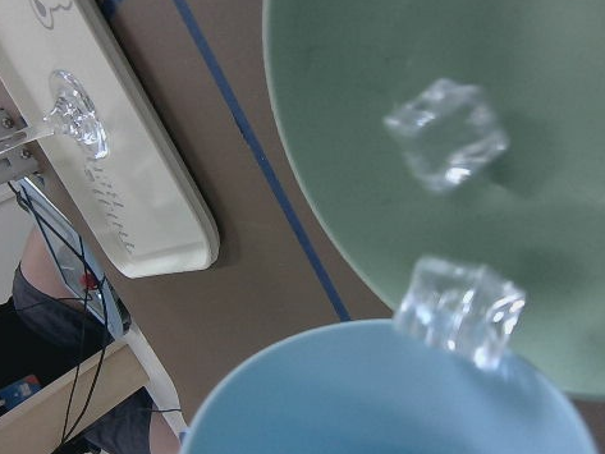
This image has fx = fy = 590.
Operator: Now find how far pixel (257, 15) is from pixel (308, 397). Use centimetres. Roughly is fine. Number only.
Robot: 16
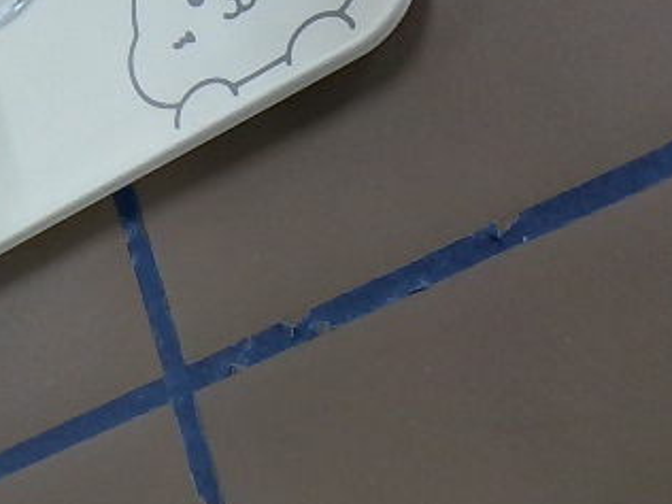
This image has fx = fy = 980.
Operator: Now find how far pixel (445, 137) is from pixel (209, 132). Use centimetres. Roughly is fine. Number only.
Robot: 9
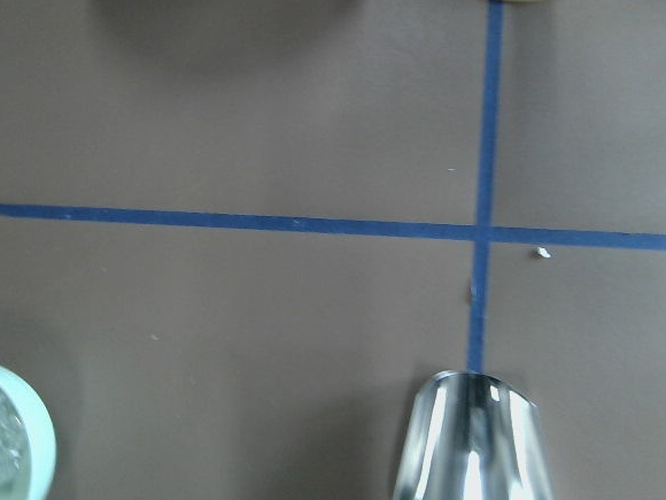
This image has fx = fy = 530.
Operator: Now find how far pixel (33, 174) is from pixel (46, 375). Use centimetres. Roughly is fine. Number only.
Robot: 14
